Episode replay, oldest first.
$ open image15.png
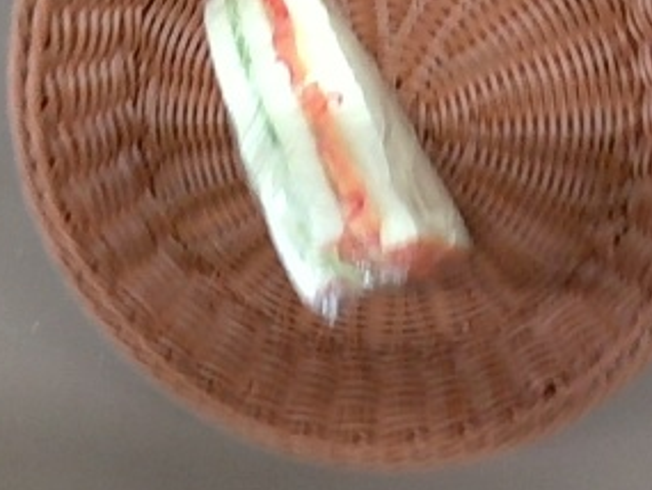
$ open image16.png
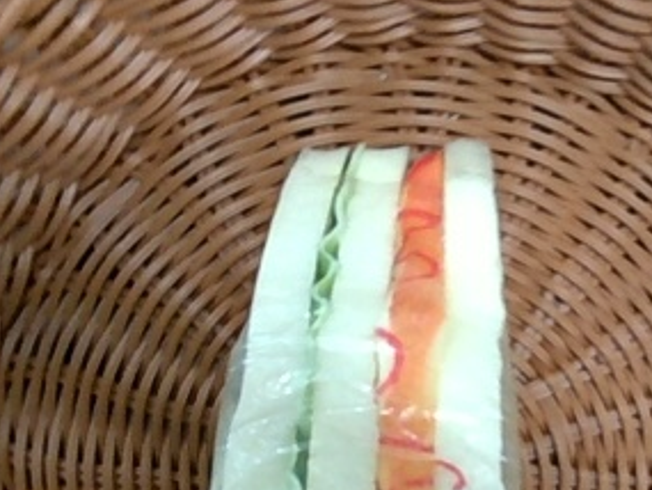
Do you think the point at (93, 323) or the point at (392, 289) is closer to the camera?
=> point at (392, 289)
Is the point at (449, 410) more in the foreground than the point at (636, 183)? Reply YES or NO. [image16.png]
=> YES
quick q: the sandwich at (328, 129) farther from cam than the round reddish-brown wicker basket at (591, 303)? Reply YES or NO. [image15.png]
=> NO
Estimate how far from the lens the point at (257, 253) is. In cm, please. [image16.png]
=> 23.1
